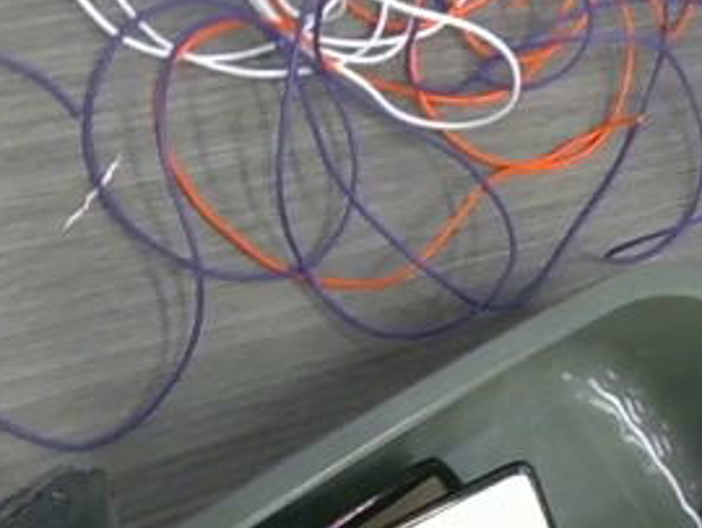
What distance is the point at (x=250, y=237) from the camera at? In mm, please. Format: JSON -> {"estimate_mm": 301}
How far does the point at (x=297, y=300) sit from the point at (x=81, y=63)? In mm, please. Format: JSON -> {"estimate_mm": 88}
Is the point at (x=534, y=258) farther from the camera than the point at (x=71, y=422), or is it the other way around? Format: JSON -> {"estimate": "point at (x=534, y=258)"}
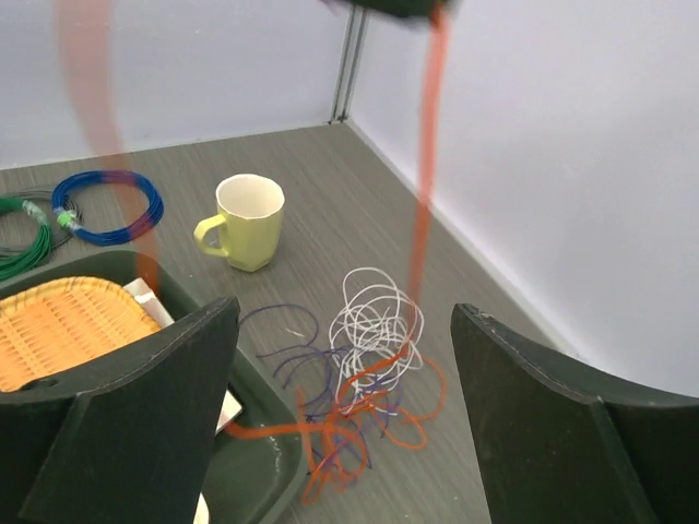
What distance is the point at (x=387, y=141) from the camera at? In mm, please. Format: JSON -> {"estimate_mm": 859}
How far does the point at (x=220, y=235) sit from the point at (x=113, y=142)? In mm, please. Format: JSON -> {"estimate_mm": 372}
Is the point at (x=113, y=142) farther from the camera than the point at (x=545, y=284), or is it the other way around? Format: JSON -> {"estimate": "point at (x=113, y=142)"}
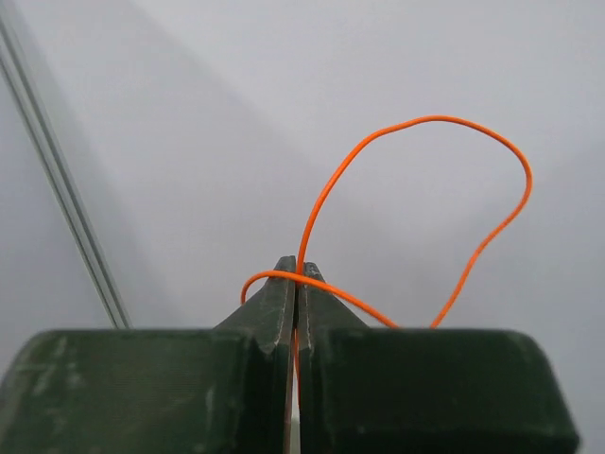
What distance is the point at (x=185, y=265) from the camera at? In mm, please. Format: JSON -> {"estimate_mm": 670}
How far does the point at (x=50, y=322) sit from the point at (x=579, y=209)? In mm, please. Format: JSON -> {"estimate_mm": 867}
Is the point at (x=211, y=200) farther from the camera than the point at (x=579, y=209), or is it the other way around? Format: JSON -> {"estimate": "point at (x=211, y=200)"}
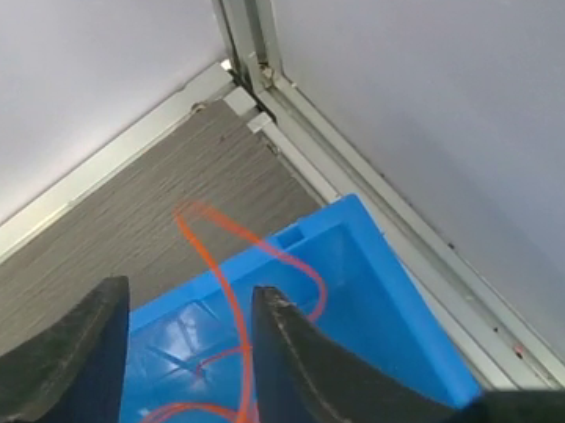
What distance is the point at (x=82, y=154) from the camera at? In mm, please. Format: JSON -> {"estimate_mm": 453}
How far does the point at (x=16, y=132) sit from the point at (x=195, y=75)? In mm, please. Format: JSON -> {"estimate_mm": 148}
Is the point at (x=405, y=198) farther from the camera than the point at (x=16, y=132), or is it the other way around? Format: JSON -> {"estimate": "point at (x=405, y=198)"}
